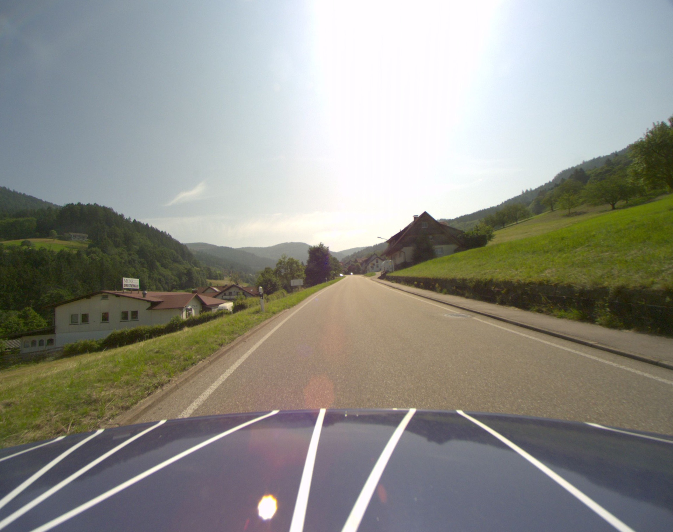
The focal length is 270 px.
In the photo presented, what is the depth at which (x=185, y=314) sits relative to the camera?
3769 centimetres

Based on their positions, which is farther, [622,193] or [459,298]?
[622,193]

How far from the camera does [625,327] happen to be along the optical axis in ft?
19.6

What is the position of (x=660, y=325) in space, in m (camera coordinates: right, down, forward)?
(6.22, 1.16, 5.40)

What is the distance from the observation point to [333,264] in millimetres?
68778

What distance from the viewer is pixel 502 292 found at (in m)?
10.4

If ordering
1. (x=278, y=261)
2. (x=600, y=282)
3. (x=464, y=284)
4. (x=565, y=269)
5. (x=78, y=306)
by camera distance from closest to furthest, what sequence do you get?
(x=600, y=282)
(x=565, y=269)
(x=464, y=284)
(x=78, y=306)
(x=278, y=261)

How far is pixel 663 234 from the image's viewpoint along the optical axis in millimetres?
7594

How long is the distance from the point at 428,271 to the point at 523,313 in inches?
495

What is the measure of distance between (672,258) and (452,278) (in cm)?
925

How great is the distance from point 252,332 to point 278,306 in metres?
5.33

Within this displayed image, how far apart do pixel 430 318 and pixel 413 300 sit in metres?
5.65

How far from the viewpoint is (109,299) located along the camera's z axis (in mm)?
35295

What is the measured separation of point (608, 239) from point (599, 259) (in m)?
1.54

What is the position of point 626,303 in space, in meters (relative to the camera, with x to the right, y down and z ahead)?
(6.28, 0.82, 6.08)

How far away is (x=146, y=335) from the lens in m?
28.7

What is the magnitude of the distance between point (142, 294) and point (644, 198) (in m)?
116

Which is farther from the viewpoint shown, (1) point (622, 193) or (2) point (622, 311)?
(1) point (622, 193)

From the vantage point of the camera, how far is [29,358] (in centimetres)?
2820

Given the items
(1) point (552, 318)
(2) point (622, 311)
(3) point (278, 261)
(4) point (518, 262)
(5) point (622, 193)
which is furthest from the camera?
(5) point (622, 193)

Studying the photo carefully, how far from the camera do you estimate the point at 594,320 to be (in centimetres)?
669

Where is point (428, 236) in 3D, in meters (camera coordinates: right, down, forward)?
(17.62, -5.57, 52.45)

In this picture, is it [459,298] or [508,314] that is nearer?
[508,314]
